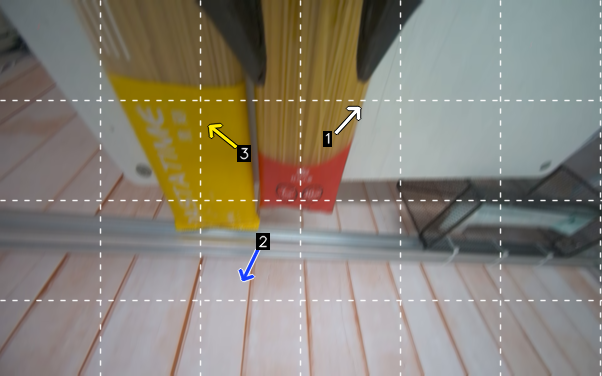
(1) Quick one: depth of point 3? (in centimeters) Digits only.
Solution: 14.9
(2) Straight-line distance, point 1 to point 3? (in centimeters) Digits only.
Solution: 10.9
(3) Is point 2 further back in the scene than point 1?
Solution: yes
